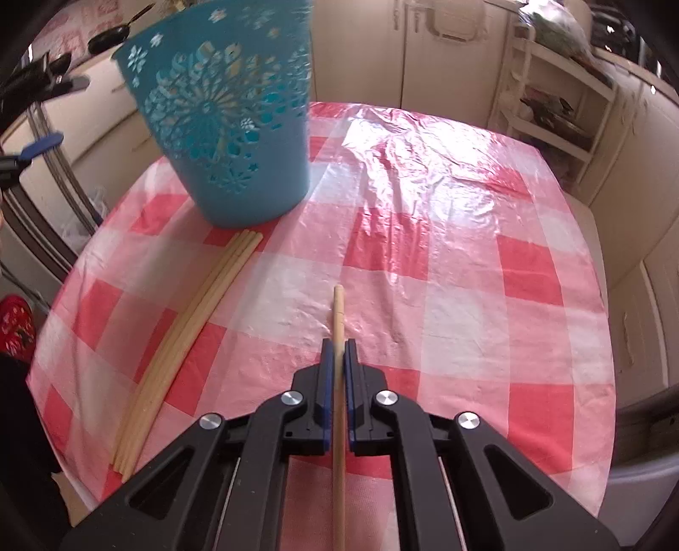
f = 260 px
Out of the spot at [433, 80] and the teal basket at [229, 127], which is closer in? The teal basket at [229, 127].
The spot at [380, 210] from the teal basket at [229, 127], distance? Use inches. Around 4.7 in.
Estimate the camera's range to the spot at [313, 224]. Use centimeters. Around 18.3 cm.
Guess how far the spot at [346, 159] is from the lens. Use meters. Around 0.228 m.
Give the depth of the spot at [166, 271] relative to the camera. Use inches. Around 6.6 in.
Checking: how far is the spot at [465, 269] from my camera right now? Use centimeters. Around 15.7 cm.
